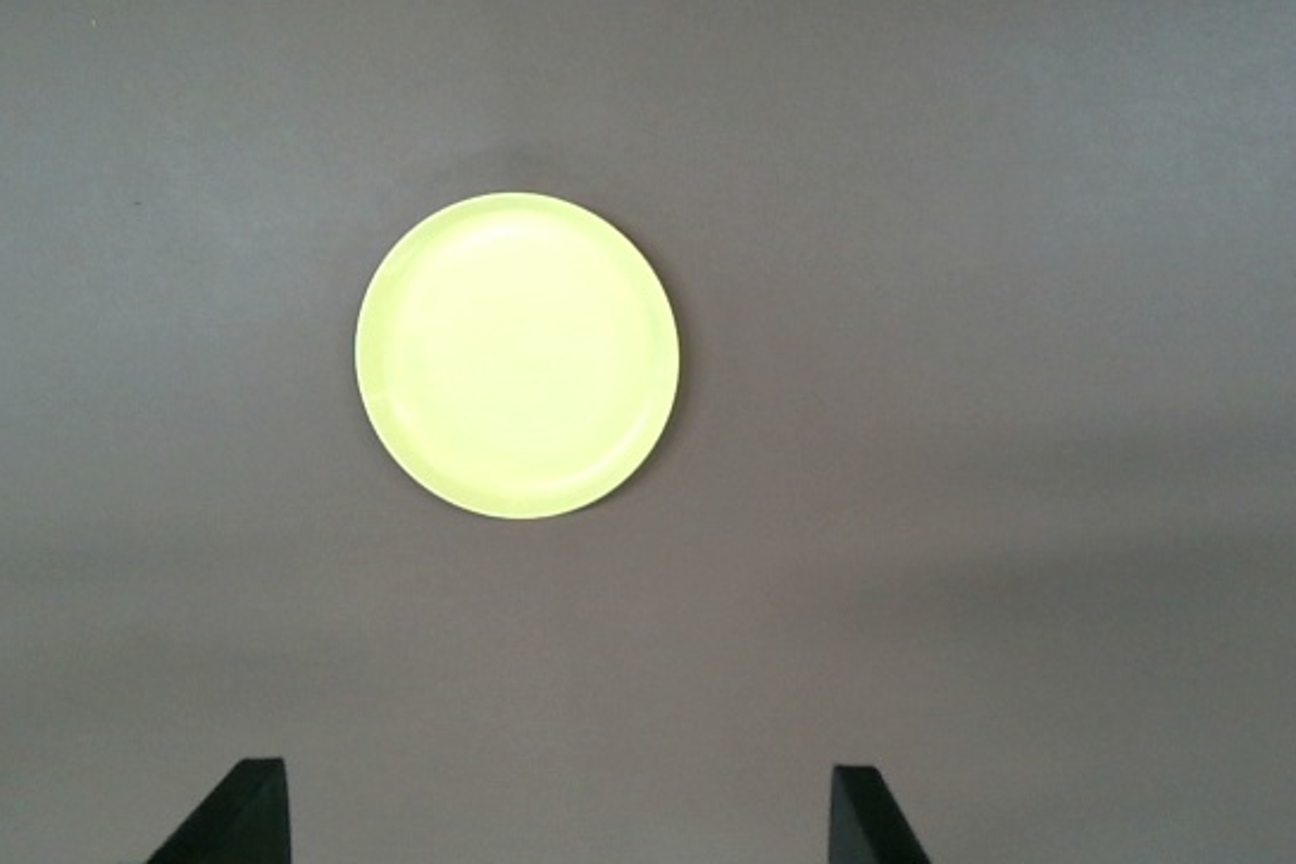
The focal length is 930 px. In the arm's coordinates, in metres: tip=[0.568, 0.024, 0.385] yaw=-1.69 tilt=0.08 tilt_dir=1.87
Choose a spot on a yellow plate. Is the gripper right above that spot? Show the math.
Yellow plate: at (515, 341)
Spot straight below the gripper: (656, 455)
Error right in the picture ≈ -0.082 m
Error up in the picture ≈ 0.069 m
Picture right, in the arm's axes = (cos(yaw), sin(yaw)) = (cos(-1.69), sin(-1.69)) = (-0.119, -0.993)
Picture up, in the arm's axes = (-sin(yaw), cos(yaw)) = (0.993, -0.119)
Move = error right × picture right + error up × picture up = -0.082 × (-0.119, -0.993) + 0.069 × (0.993, -0.119) = (0.078, 0.073) m
Target = tip + move = (0.568, 0.024) + (0.078, 0.073) = (0.646, 0.097) m
Length of the move = √(0.078² + 0.073²) = 0.107 m
Lined up (within 0.02 m)? 0.107 ≥ 0.02, so no
